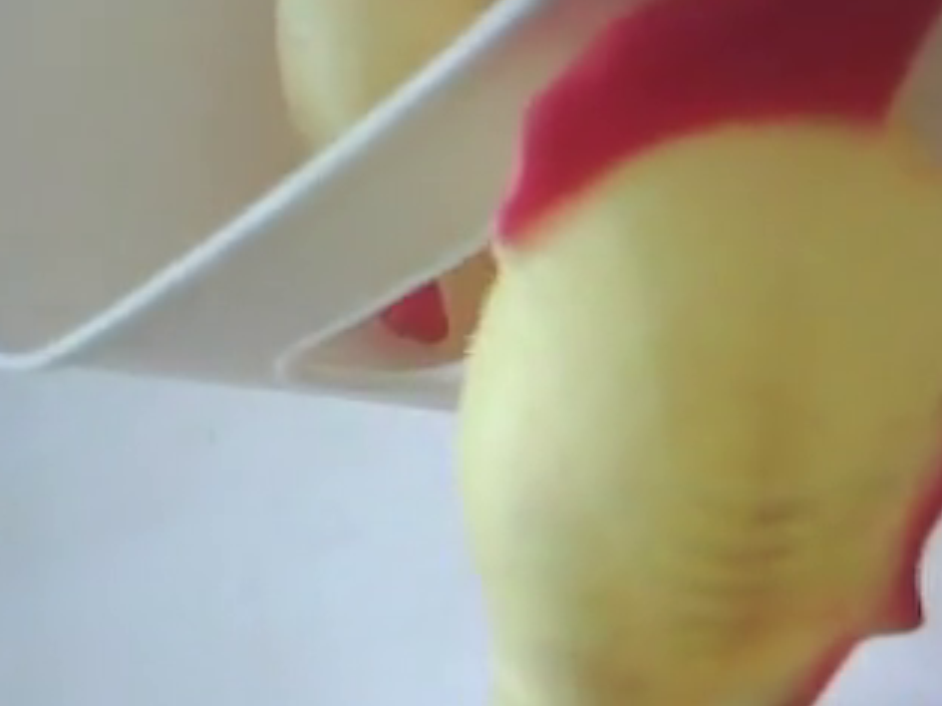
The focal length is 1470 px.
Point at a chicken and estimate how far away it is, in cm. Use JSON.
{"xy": [743, 363], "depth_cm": 11.8}
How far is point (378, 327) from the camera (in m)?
0.196
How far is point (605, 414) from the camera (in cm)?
12.0
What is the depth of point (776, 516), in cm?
12.2
